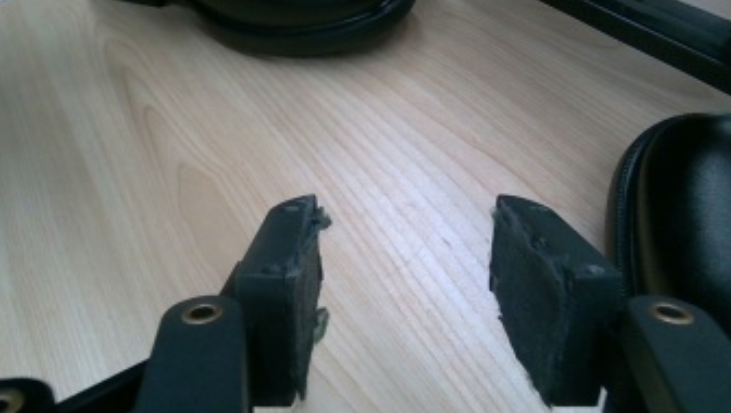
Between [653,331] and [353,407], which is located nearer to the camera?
[653,331]

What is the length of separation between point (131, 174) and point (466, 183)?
0.603 feet

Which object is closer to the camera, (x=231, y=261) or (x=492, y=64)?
(x=231, y=261)

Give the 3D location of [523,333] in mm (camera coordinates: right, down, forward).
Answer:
(30, 24, 89)

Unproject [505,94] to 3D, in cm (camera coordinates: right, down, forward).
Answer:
(7.2, -5.8, 24.2)

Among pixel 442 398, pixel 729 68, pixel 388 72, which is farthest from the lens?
pixel 388 72

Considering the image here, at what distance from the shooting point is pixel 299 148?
0.821ft

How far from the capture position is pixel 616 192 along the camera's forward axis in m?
0.175

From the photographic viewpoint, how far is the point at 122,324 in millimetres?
218

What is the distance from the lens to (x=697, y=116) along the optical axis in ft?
0.550

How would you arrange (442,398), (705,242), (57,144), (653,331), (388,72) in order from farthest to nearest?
(57,144) → (388,72) → (442,398) → (705,242) → (653,331)

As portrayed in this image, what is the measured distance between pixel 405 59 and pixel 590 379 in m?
0.223

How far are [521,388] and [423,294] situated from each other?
0.167ft

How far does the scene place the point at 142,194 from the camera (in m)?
0.256

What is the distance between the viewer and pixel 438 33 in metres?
0.275

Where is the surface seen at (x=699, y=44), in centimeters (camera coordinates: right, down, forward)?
(15.9, -7.7, 22.2)

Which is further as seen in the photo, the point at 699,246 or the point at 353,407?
the point at 353,407

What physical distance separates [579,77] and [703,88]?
0.055 meters

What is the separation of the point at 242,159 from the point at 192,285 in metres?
0.072

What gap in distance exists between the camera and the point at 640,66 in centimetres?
23.6

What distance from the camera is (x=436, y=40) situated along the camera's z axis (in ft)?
0.894

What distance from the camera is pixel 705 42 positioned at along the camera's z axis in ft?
0.733
